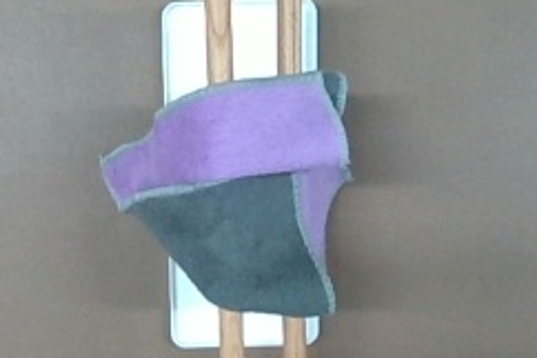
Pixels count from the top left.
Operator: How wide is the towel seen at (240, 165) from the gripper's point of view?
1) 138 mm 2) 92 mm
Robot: 1
